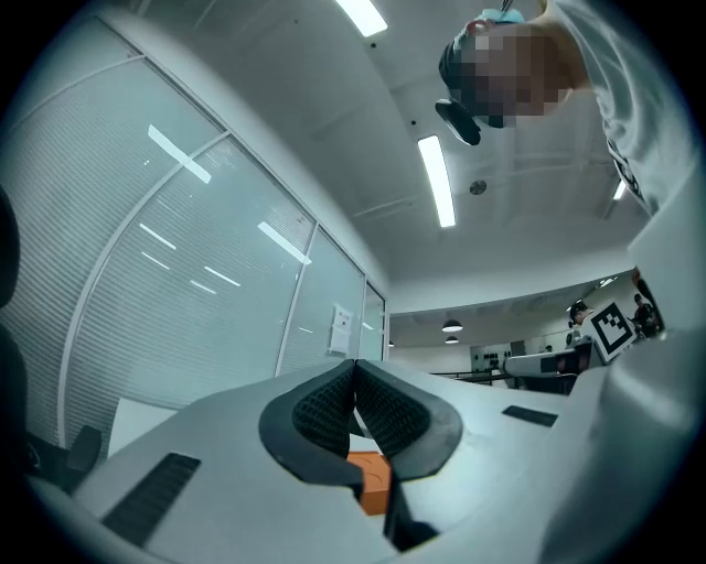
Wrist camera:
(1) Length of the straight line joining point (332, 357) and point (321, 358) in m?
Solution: 0.18
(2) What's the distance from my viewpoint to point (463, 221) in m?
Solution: 2.95
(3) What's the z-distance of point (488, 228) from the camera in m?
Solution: 2.97
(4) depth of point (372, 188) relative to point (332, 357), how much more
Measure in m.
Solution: 1.02
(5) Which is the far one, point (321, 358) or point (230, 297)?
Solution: point (321, 358)
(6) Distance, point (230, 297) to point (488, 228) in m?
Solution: 4.40
